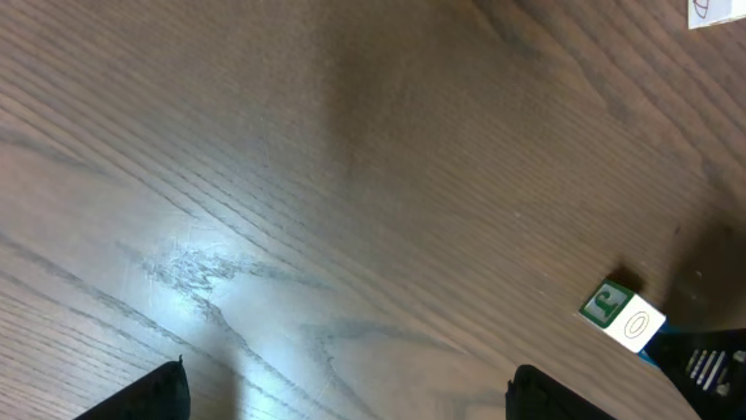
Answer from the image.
(1) Does the block appear on the right-hand side relative to the gripper? Yes or no?
Solution: Yes.
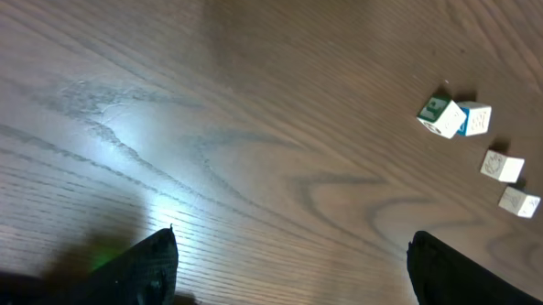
(2) Does the block at (502, 167) appear on the right-hand side relative to the gripper? Yes or no?
Solution: Yes.
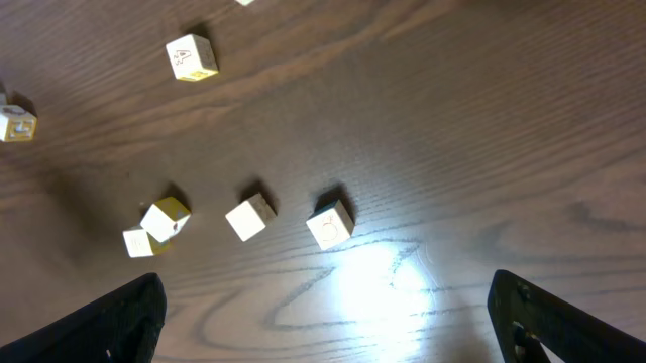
(3) Does the block at (249, 217) appear on the right-hand side relative to the gripper? Yes or no?
Solution: No.
